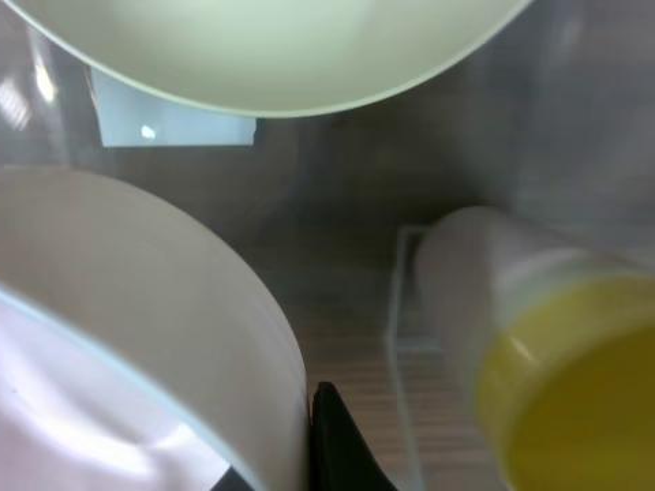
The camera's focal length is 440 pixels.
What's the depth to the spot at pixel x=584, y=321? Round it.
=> 13 centimeters.
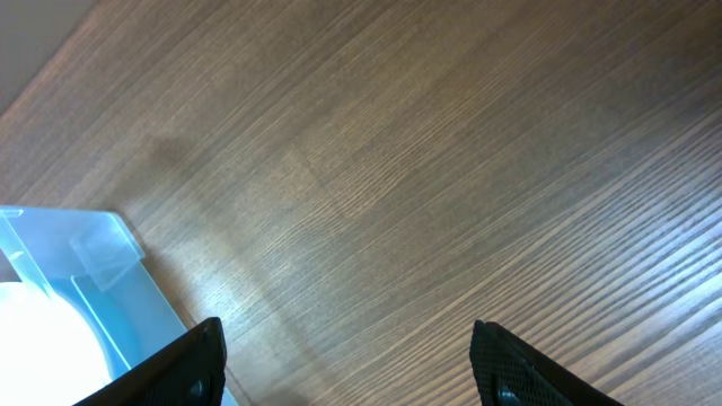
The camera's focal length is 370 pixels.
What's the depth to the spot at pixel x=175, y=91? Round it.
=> 40 centimeters.
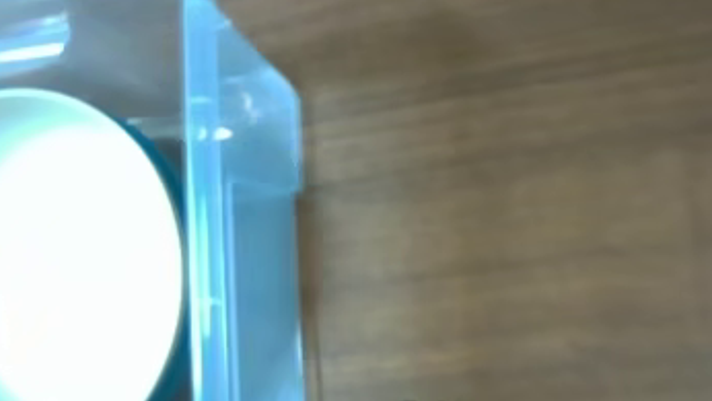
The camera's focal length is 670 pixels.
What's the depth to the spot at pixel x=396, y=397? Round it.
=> 37 centimeters.
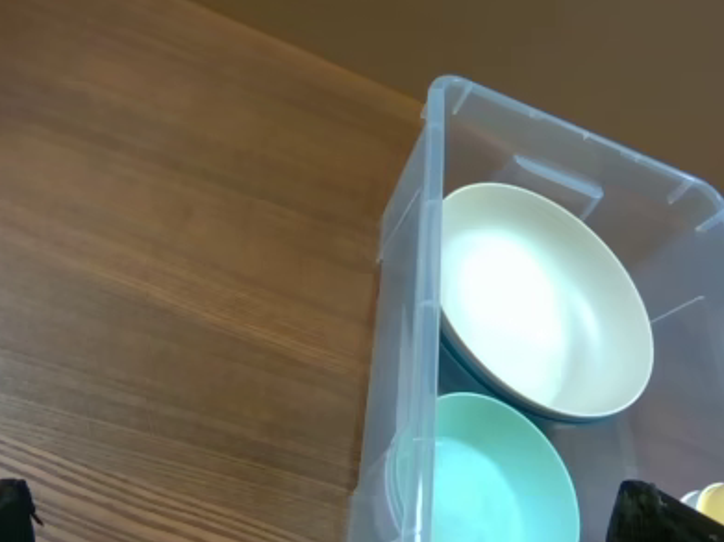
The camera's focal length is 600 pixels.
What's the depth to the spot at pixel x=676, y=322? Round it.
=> 53 centimeters.
